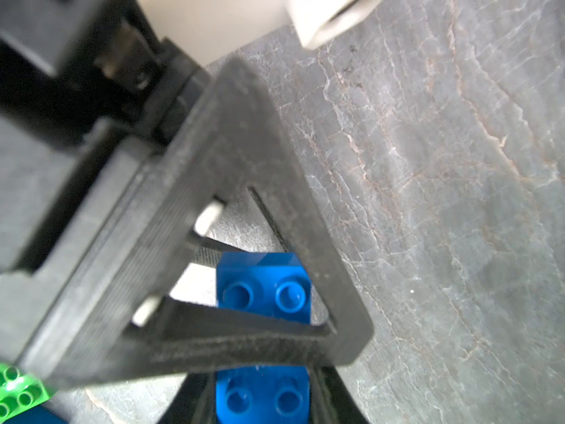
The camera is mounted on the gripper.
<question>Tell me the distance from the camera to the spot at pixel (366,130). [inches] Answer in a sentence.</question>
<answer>The camera is separated from the spot at pixel (366,130) by 6.2 inches.</answer>
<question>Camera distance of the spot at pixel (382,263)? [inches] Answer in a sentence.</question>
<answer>The estimated depth of the spot at pixel (382,263) from the camera is 6.5 inches.</answer>
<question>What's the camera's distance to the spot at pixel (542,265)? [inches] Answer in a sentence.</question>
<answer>The spot at pixel (542,265) sits 6.9 inches from the camera.</answer>
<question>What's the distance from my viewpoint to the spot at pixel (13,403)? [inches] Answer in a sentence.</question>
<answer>The distance from the camera to the spot at pixel (13,403) comes out to 5.1 inches.</answer>
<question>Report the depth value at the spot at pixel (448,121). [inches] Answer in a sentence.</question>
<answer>The distance from the camera to the spot at pixel (448,121) comes out to 6.4 inches.</answer>
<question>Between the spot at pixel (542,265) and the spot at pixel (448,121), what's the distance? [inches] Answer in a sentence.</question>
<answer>The 3D distance between the spot at pixel (542,265) and the spot at pixel (448,121) comes to 4.4 inches.</answer>
